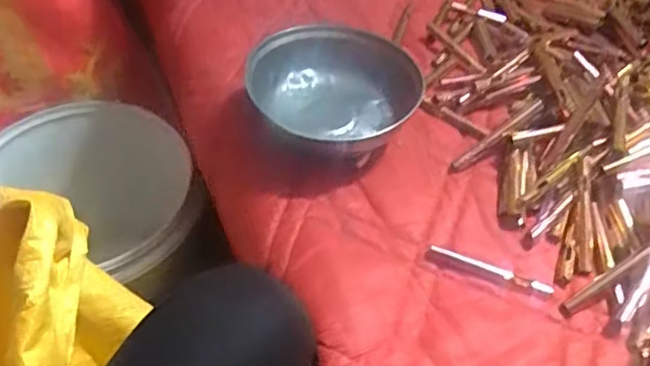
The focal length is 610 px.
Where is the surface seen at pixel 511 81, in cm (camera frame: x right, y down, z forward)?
(16.8, -9.1, 55.1)

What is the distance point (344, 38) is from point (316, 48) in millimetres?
28

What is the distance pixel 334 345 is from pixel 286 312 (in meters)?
0.040

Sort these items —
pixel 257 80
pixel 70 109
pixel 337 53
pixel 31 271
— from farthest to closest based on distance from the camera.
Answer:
1. pixel 70 109
2. pixel 337 53
3. pixel 257 80
4. pixel 31 271

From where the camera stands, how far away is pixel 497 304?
0.425m

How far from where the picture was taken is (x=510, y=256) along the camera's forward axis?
1.488 feet

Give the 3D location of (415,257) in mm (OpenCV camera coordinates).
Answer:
(66, 54, 445)

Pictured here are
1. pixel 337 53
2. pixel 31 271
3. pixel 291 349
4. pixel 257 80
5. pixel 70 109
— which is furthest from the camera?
pixel 70 109

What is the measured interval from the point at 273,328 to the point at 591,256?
243mm

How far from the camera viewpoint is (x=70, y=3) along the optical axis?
2.579 feet

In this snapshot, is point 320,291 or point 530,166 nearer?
point 320,291

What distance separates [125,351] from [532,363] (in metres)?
0.252

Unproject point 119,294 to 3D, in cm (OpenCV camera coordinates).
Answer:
(-17.1, 9.3, 51.2)

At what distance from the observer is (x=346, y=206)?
1.525ft

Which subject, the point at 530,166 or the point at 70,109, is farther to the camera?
the point at 70,109

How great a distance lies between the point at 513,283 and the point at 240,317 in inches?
7.76

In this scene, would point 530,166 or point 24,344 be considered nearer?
point 24,344

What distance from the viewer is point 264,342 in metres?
0.374

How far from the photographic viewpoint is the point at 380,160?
19.50 inches

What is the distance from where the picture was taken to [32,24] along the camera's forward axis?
0.736 metres

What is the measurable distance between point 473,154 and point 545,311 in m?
0.141

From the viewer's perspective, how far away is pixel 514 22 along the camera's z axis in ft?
2.056

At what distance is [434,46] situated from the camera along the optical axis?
61.0 centimetres
